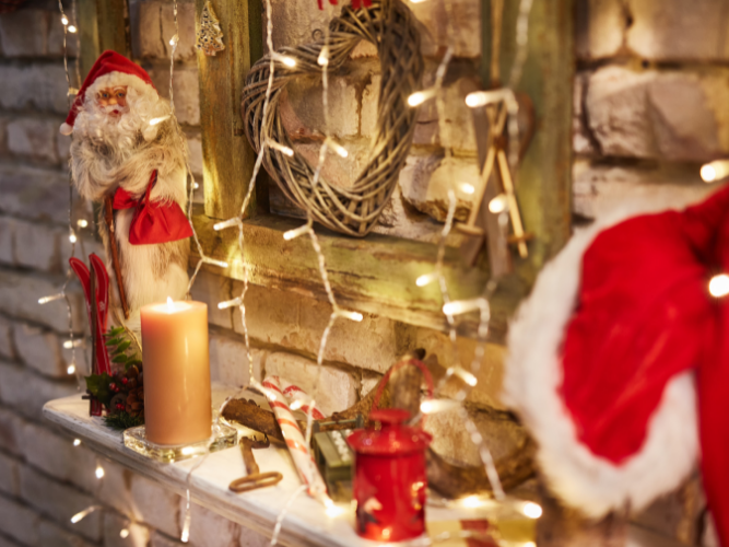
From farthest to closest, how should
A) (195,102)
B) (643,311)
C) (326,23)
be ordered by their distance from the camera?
(195,102)
(326,23)
(643,311)

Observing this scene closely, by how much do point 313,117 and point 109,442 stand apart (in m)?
0.58

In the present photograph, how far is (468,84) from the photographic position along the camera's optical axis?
86 centimetres

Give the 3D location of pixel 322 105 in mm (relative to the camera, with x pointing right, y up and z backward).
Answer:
(-62, 248, -1127)

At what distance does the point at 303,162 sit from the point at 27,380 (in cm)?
113

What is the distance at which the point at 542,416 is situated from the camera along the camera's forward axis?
27.6 inches

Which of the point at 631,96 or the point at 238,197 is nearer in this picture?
the point at 631,96

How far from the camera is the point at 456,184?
98 centimetres

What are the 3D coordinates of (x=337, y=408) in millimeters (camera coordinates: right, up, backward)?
(-43, -210, -1187)

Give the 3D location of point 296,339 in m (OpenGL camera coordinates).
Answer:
(-0.11, -0.11, -1.24)

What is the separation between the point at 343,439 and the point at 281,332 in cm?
33

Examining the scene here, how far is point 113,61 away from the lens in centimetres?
117

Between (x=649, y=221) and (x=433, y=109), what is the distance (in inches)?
13.7

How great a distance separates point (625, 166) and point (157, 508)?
1157 mm

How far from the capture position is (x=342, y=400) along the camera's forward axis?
118 centimetres

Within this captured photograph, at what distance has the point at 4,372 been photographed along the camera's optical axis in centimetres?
189

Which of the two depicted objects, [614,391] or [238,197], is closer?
[614,391]

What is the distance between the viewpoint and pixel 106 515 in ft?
5.50

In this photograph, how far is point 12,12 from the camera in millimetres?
1623

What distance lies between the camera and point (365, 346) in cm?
113

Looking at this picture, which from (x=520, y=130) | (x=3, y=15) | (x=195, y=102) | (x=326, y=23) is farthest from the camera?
(x=3, y=15)

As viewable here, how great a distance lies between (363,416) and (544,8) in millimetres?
555
